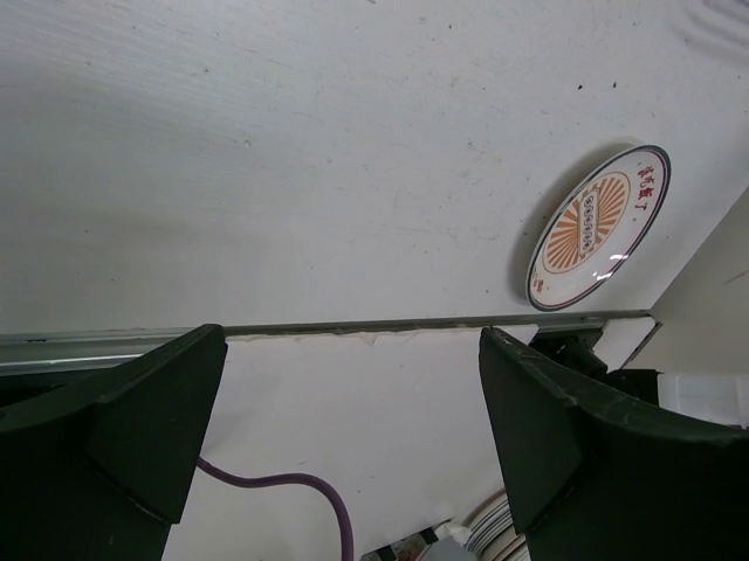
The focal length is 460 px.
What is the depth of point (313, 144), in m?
0.276
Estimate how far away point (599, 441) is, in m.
0.072
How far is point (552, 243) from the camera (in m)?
0.476
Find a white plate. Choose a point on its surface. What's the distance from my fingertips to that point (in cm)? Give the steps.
Where the fingertips would meet: pixel (349, 336), depth ≈ 14.9 cm
White plate: pixel (604, 219), depth ≈ 51.1 cm
Ahead = object depth − fingertip depth = 51.1 − 14.9 = 36.2 cm
Right of the fingertips ≈ 27.3 cm
Down from the fingertips ≈ -9.0 cm
Total distance = √(ahead² + right² + down²) = √(36.2² + 27.3² + (-9.0)²) = 46.2 cm
